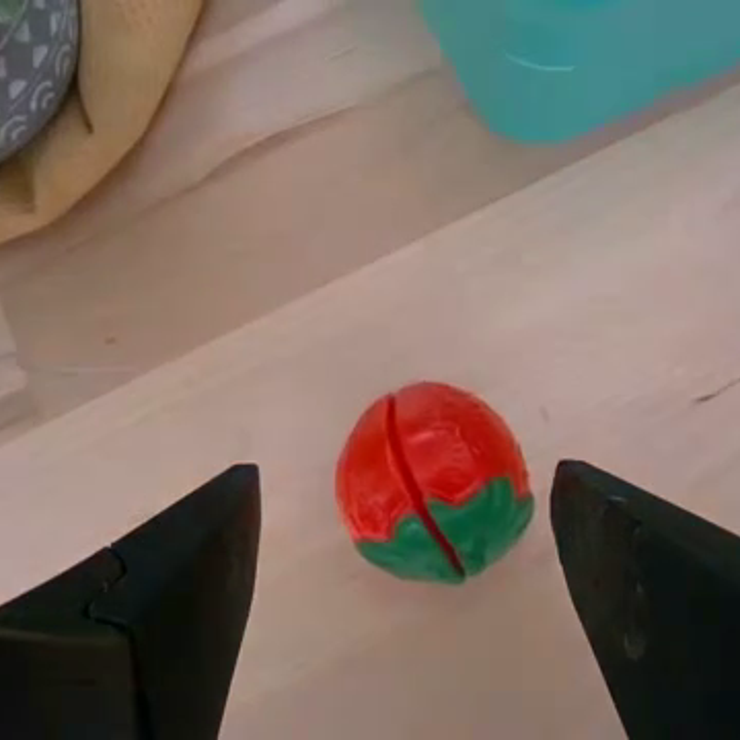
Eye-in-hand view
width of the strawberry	44 mm
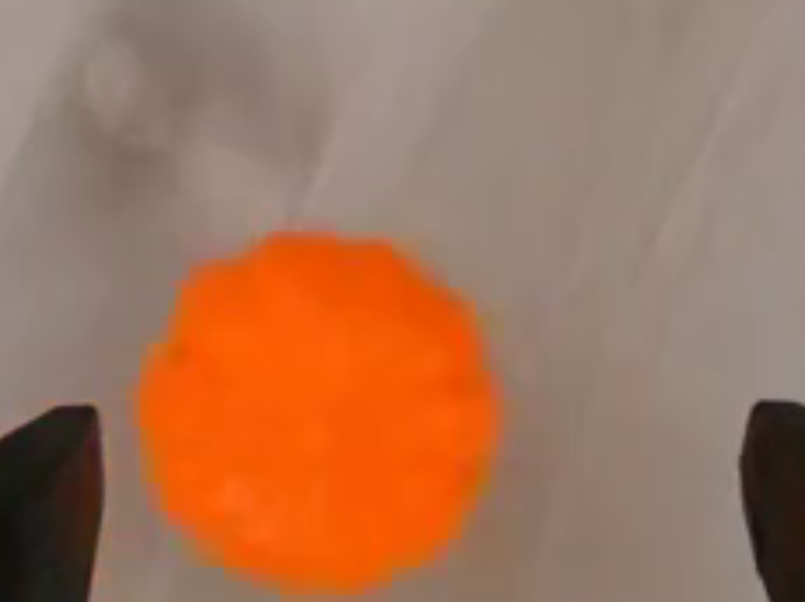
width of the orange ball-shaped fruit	50 mm
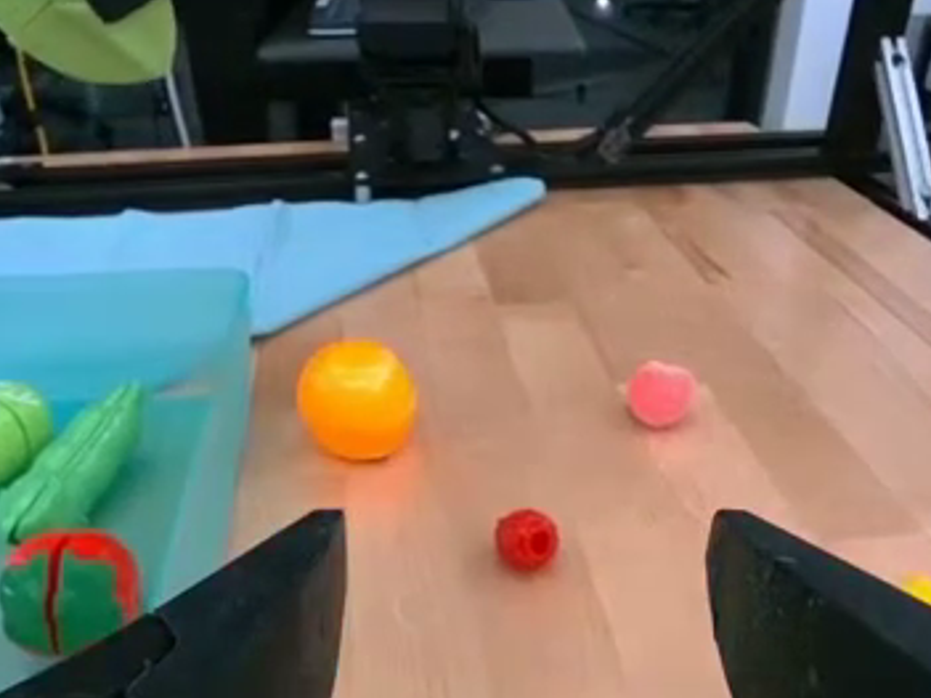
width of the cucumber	34 mm
